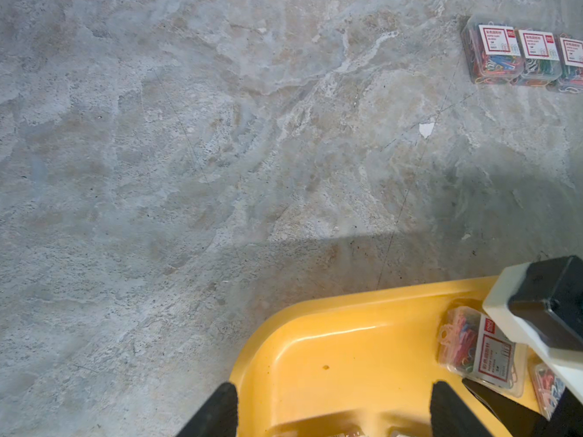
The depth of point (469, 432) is 0.064 meters.
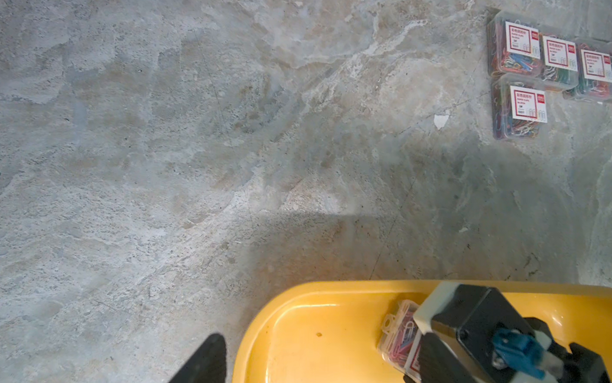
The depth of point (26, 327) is 0.224 meters.
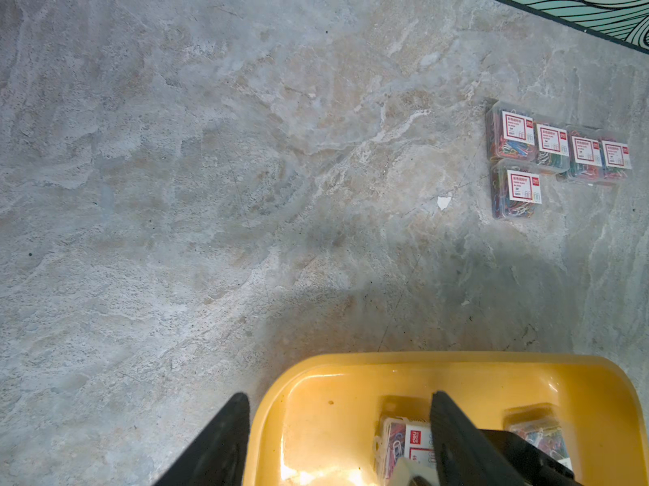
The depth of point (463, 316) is 0.296 meters.
